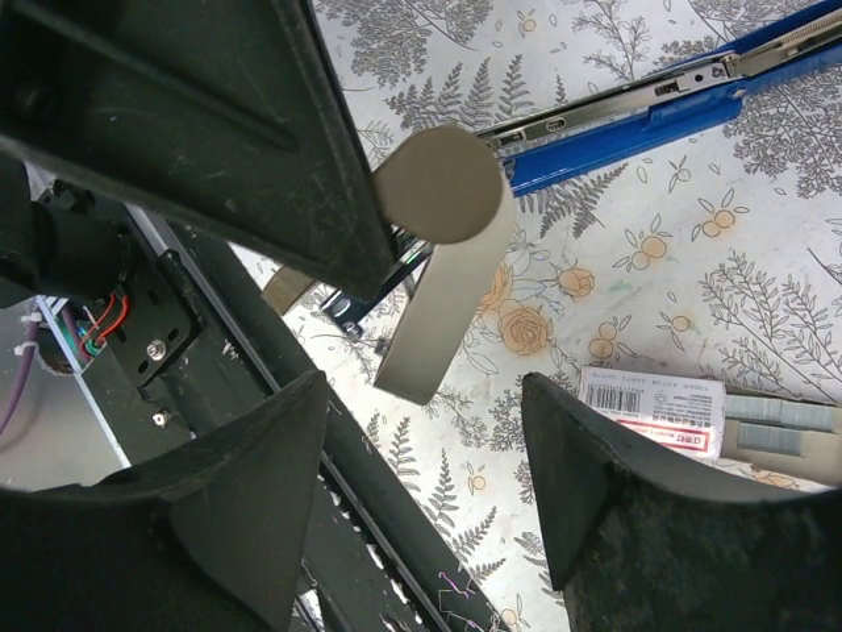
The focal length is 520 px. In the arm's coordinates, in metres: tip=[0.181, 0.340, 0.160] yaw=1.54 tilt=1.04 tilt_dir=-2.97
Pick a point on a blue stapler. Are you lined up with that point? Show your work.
Blue stapler: pixel (566, 141)
Spot straight below the gripper: (423, 386)
Offset right in the image ≈ 0.035 m
Offset up in the image ≈ 0.134 m
Image right, in the arm's axes = (cos(yaw), sin(yaw)) = (cos(1.54), sin(1.54)) = (0.031, 1.000)
Image up, in the arm's axes = (-sin(yaw), cos(yaw)) = (-1.000, 0.031)
Move = offset right * image right + offset up * image up = 0.035 * (0.031, 1.000) + 0.134 * (-1.000, 0.031) = (-0.133, 0.039) m
New position = tip + move = (0.181, 0.340) + (-0.133, 0.039) = (0.048, 0.379) m
Distance to move = sqrt((-0.133)^2 + 0.039^2) = 0.139 m
Lined up (within 0.02 m)? 0.139 >= 0.02, so no
